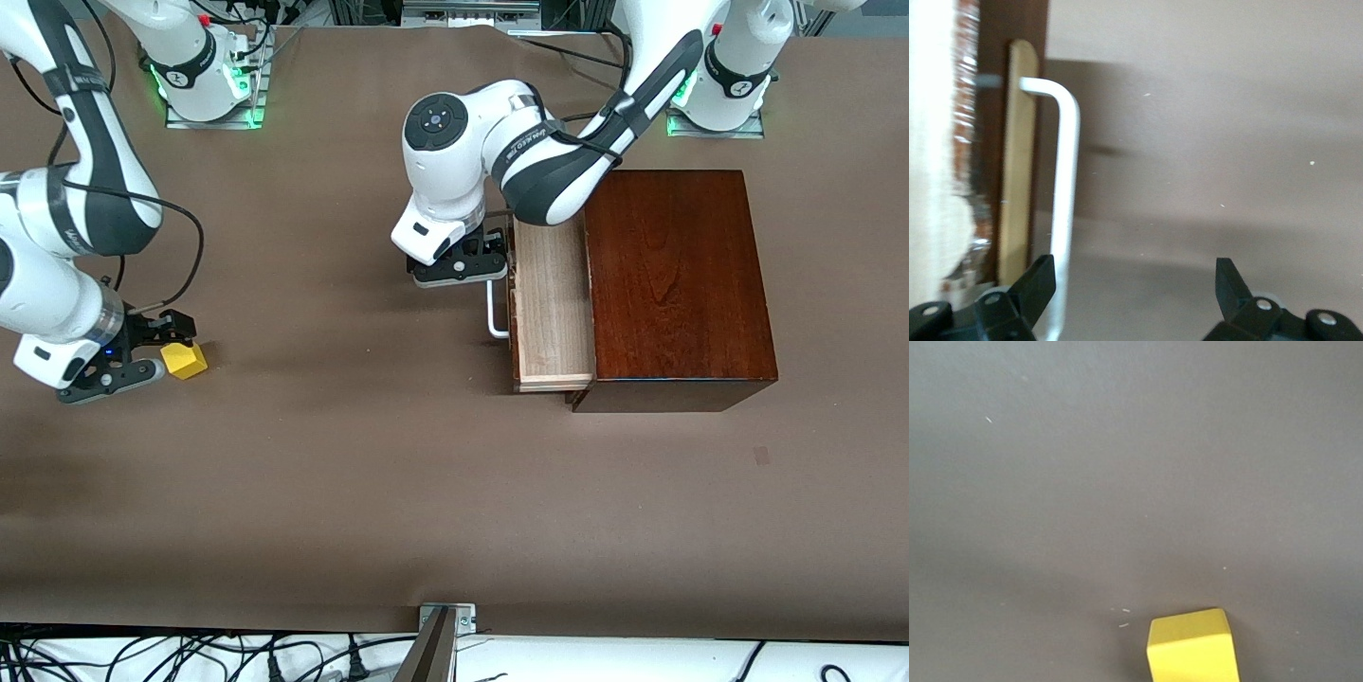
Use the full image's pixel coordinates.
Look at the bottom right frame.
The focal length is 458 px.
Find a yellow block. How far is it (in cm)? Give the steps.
Location: (1196, 665)
Edge pixels: (1150, 672), (1235, 658)
Size in pixels = √((1235 − 1150)² + (672 − 658)²) = 86 px
Physical size ≈ 4.9 cm
Distance from the camera = focal length × physical size / size in pixels = 458 × 4.9 / 86 = 26.1 cm
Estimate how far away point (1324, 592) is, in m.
0.30
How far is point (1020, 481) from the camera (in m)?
0.29
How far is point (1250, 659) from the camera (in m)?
0.31
